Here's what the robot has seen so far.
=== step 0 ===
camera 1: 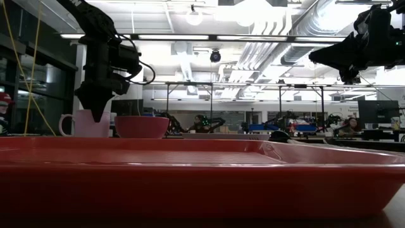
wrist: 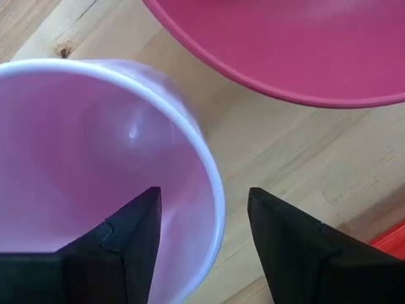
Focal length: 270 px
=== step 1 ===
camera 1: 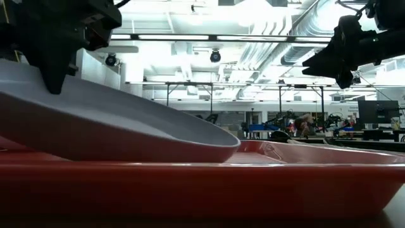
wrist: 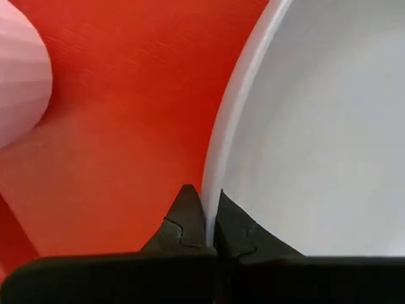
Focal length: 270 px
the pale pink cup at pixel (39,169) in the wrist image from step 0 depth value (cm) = 12.3
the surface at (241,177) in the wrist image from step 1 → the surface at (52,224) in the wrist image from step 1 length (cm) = 14.9
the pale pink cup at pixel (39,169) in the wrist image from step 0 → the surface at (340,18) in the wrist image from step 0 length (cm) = 15.4
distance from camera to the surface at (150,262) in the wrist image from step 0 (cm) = 8.5
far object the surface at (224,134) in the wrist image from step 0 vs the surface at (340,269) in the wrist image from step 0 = surface at (224,134) in the wrist image from step 0
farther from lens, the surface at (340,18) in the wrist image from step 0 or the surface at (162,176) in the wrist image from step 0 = surface at (162,176) in the wrist image from step 0
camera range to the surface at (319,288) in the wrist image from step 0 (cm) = 6.2
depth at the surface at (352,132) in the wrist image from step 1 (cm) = 14.1
